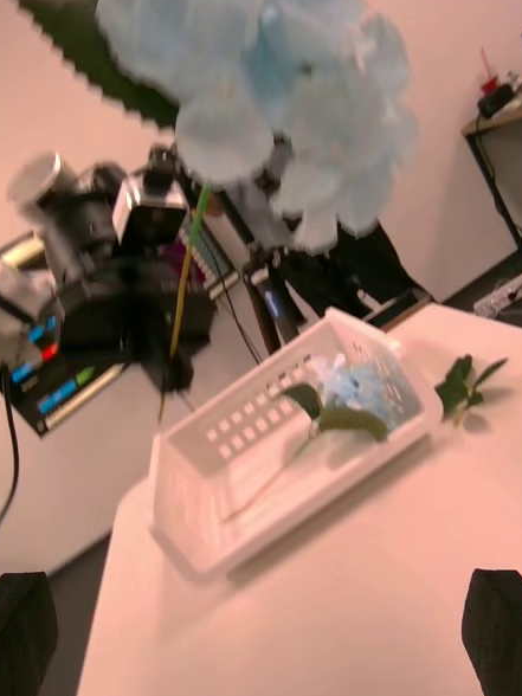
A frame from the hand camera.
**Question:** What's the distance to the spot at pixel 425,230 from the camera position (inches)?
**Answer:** About 92.1 in.

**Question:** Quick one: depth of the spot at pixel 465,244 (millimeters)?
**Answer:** 2392 mm or so.

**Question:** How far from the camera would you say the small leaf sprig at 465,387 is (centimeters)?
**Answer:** Somewhere near 57.6 cm.

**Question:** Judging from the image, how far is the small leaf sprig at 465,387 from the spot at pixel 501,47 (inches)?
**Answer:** Around 88.1 in.

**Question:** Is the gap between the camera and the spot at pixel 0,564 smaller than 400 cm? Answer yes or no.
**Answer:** yes

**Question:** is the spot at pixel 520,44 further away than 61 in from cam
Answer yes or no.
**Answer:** yes

